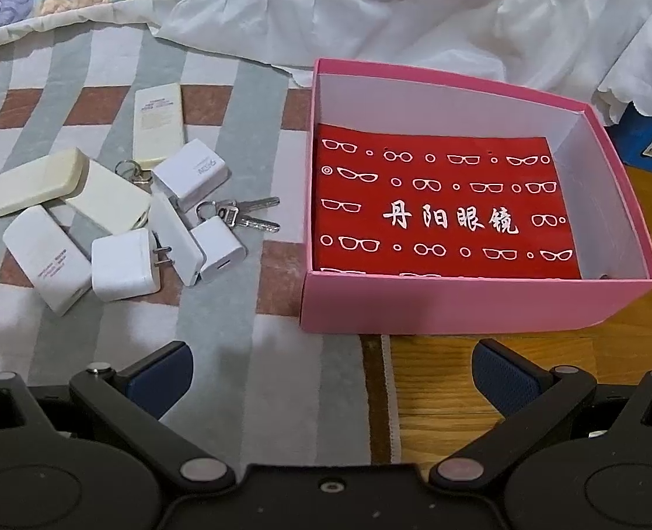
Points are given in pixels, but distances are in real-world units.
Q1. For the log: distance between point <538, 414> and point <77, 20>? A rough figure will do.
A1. 59 centimetres.

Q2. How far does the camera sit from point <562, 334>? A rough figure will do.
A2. 37 centimetres.

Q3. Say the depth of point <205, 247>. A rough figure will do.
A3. 35 centimetres.

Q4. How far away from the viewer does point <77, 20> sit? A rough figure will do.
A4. 41 centimetres.

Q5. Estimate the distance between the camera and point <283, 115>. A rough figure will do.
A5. 46 centimetres.

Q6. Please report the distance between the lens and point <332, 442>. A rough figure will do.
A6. 31 centimetres.

